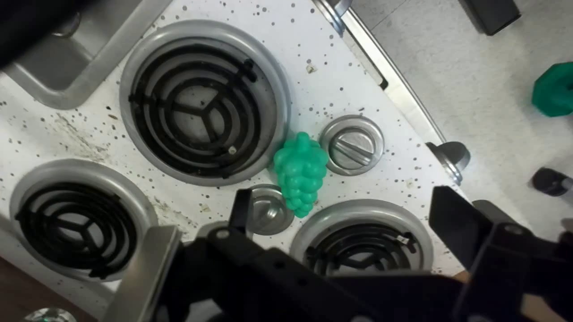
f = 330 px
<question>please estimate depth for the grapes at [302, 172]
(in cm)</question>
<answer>24.8</answer>
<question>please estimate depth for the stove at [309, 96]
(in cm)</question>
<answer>26.2</answer>
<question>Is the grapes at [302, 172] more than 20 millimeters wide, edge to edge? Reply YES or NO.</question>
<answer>YES</answer>
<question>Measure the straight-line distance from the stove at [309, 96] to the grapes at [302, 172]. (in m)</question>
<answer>0.062</answer>
